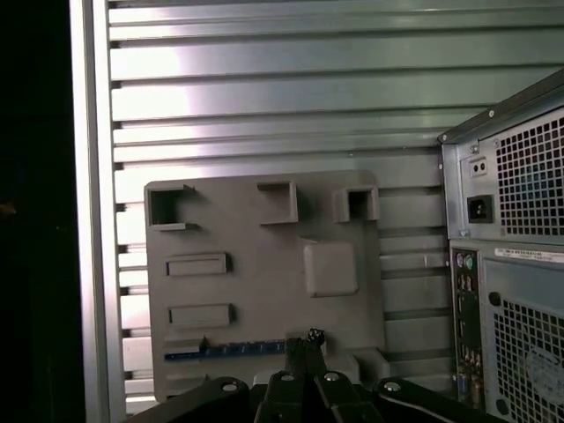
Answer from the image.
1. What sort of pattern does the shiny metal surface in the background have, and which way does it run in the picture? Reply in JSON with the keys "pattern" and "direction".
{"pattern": "parallel ridges and grooves", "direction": "horizontal"}
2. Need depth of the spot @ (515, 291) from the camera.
The camera is 0.241m from the spot @ (515, 291).
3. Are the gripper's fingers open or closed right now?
The black fingers look close together, so the gripper appears closed or nearly closed.
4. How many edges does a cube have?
A cube has 12 edges.
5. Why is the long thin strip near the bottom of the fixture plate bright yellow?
The strip isn't yellow; it's blue.
